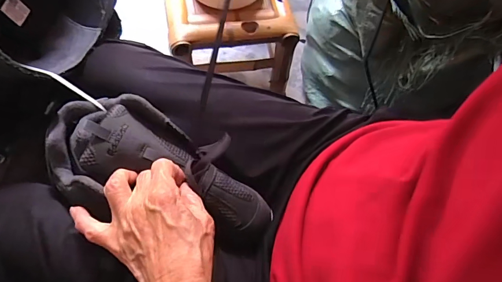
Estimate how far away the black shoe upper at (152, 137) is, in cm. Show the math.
Edge pixels: (51, 181), (263, 199)
Physical size ≈ 22.1 cm
Size in pixels = sqrt((263 - 51)^2 + (199 - 181)^2) = 213 px
Focal length ≈ 360 px
Depth = focal length * physical size / size in pixels = 360 * 22.1 / 213 = 37.4 cm
